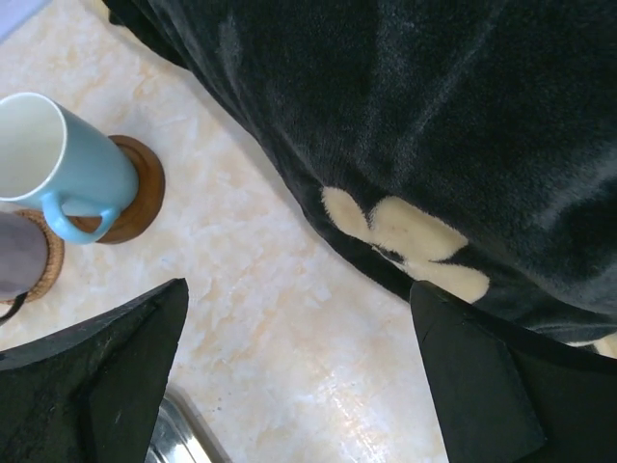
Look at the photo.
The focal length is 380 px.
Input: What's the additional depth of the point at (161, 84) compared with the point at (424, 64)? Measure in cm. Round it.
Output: Close to 27 cm.
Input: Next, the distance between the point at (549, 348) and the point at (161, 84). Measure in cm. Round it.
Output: About 41 cm.
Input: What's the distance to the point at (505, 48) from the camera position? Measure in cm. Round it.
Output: About 10 cm.
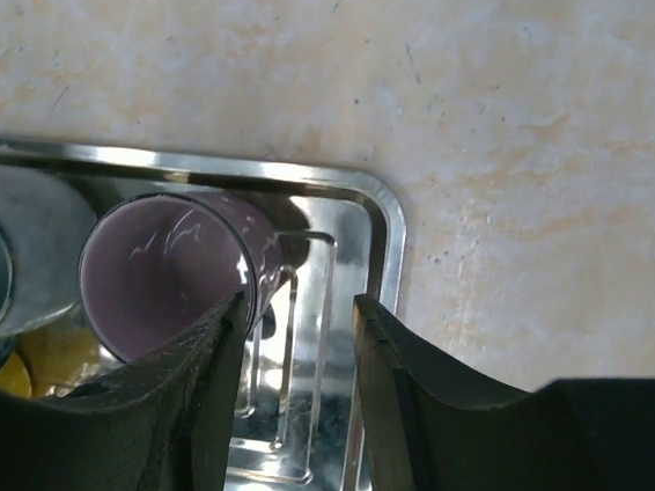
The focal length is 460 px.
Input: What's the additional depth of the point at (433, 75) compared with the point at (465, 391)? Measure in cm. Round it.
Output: Close to 19 cm.
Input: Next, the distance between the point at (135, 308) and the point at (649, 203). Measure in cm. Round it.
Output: About 30 cm.
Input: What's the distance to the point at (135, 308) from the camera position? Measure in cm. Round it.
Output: About 24 cm.
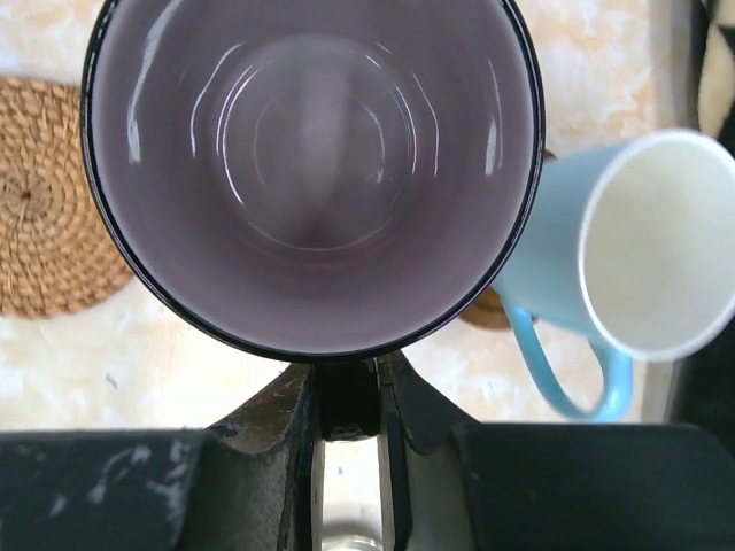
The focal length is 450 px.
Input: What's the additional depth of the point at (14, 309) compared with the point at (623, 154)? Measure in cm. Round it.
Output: Close to 5 cm.
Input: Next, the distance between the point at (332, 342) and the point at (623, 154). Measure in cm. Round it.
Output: About 13 cm.
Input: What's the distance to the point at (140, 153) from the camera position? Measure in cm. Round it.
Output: About 9 cm.
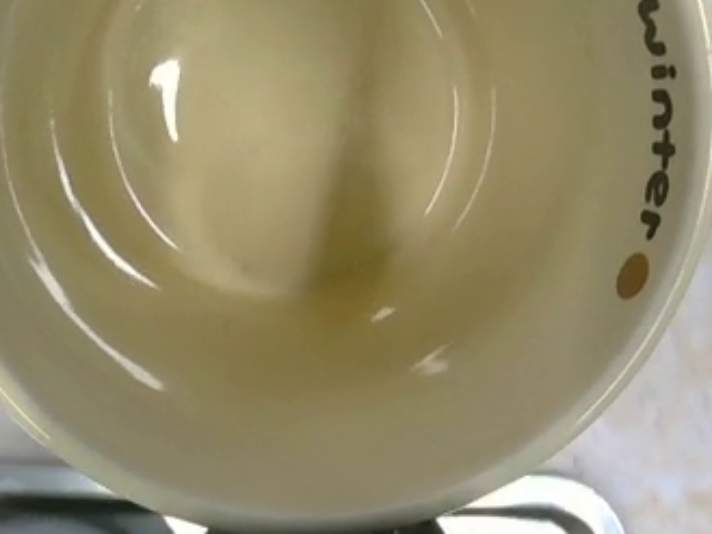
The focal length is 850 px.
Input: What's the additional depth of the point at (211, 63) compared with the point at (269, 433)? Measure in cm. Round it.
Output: Close to 3 cm.
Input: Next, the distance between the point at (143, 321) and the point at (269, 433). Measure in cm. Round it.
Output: About 3 cm.
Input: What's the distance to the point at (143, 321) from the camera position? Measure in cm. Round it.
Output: About 12 cm.
